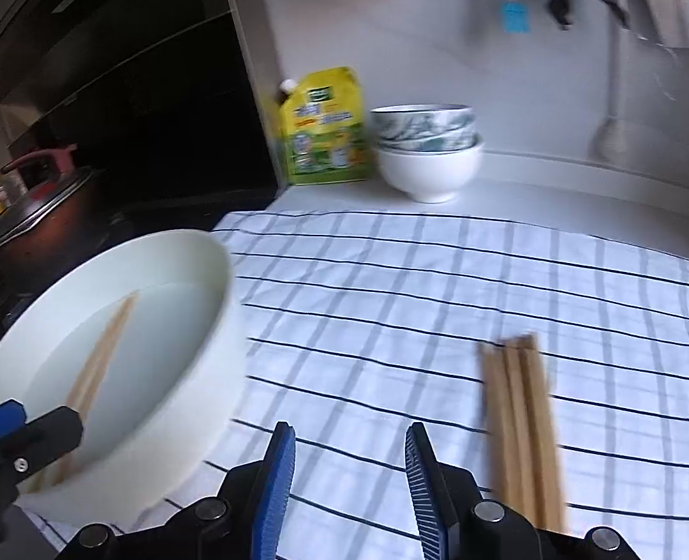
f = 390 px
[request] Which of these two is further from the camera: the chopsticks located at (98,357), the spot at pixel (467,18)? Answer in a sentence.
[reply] The farther one is the spot at pixel (467,18).
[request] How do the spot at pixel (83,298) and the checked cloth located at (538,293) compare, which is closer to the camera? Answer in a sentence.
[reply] It's the checked cloth located at (538,293).
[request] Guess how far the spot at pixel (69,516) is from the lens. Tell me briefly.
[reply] Roughly 16.7 centimeters from the viewpoint.
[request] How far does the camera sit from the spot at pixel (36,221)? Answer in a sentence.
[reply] Its depth is about 35.1 centimeters.
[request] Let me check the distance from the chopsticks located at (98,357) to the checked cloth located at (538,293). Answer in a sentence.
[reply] They're about 41.0 centimeters apart.
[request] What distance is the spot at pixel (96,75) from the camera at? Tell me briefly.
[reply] Depth: 55.2 centimeters.
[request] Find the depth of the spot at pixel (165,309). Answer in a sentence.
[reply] It's roughly 35.2 centimeters from the lens.
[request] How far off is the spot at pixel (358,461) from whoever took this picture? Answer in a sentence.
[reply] The depth is 22.3 centimeters.
